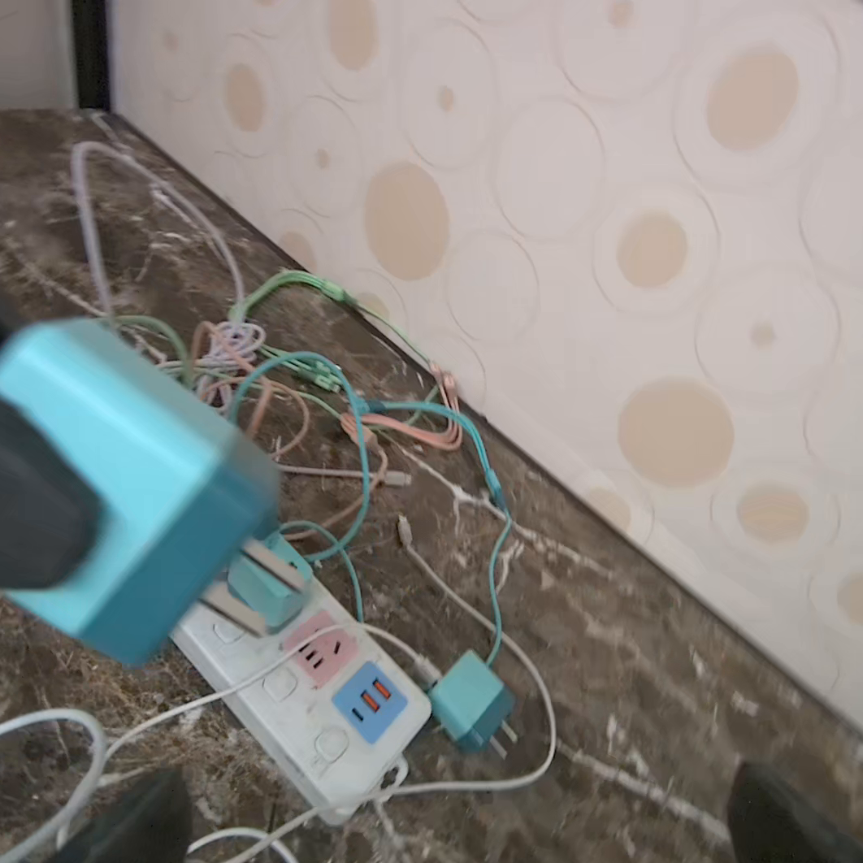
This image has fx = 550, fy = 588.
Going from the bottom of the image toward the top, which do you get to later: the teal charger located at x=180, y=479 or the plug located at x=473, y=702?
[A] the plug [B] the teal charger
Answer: [B] the teal charger
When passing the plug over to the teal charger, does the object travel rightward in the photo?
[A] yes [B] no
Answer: [B] no
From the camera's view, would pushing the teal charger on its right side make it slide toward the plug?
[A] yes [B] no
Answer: [B] no
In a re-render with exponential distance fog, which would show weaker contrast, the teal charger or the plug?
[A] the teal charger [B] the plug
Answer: [B] the plug
